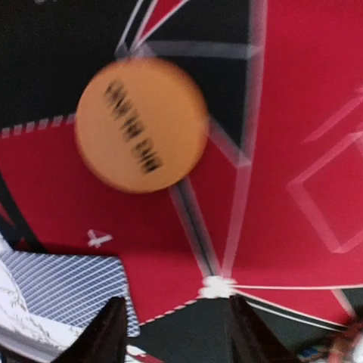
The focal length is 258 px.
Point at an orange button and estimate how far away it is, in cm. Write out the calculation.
Location: (141, 125)
Endpoints: (142, 57), (142, 193)
Span in pixels = 193 - 57 = 136 px
Physical span ≈ 5.0 cm
Distance from the camera = focal length · physical span / span in pixels = 258 · 5.0 / 136 = 9.5 cm
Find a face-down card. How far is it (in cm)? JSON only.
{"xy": [66, 283], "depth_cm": 13.1}
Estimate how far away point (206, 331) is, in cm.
12.9
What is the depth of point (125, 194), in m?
0.104
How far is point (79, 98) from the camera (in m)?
0.092
